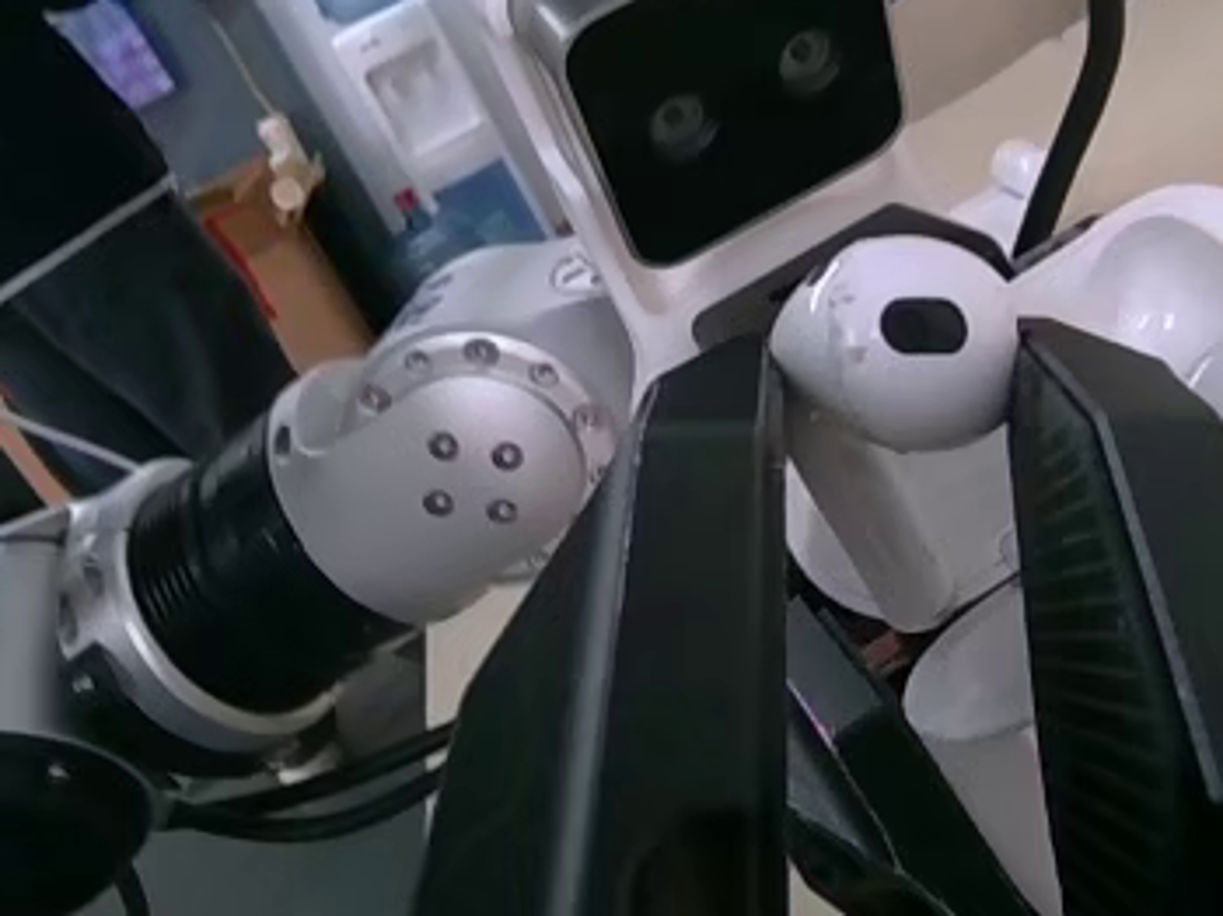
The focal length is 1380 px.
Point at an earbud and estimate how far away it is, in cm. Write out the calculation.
Pixel: (896, 337)
Edge pixels: (892, 239), (892, 445)
Size in pixels = 445 - 239 = 206 px
True size ≈ 1.5 cm
Distance from the camera = focal length · true size / size in pixels = 1380 · 1.5 / 206 = 10.0 cm
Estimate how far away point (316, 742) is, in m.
0.291
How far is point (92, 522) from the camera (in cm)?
27.8
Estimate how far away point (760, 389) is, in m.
0.085
